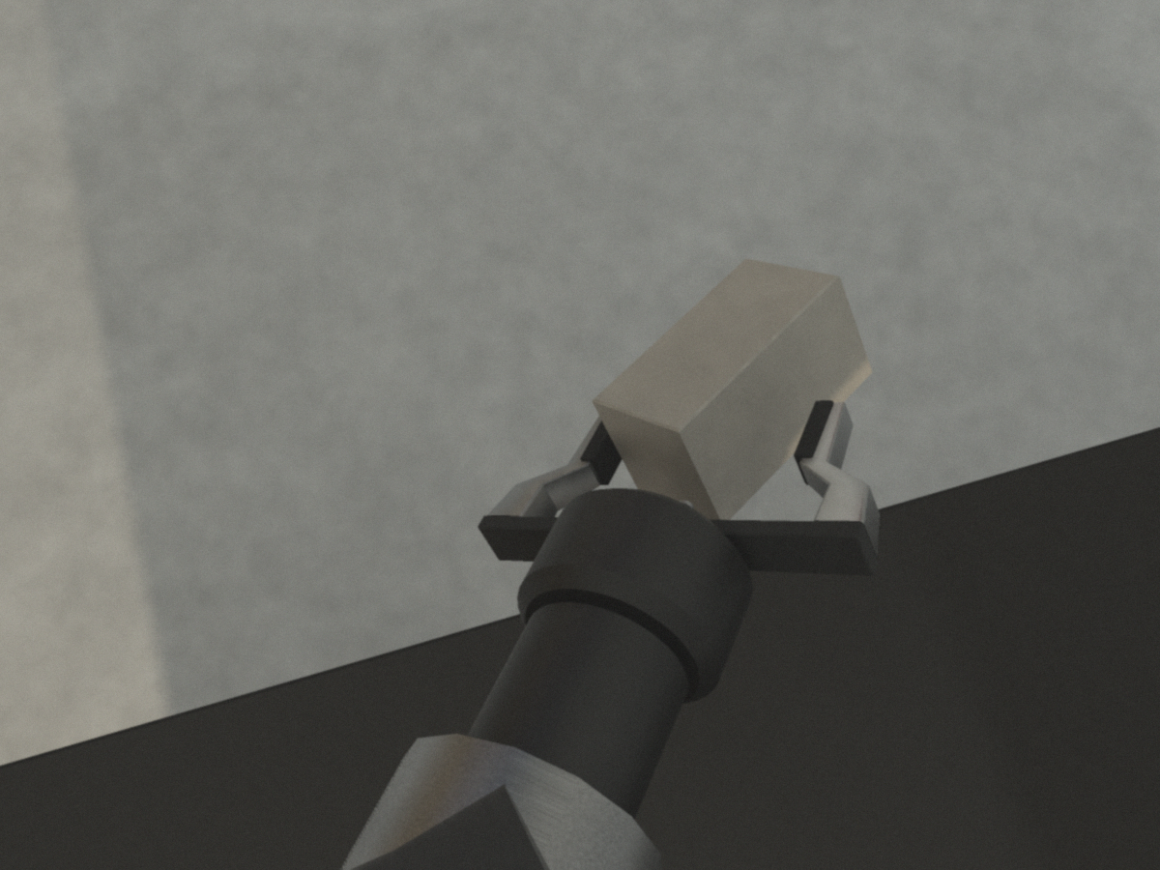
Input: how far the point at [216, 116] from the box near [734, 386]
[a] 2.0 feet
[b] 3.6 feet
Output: b
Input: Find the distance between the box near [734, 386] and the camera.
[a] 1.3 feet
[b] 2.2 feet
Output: a
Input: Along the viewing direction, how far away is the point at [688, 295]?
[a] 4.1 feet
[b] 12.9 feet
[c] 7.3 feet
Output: a
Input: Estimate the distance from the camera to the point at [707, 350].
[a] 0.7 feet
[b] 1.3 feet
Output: b
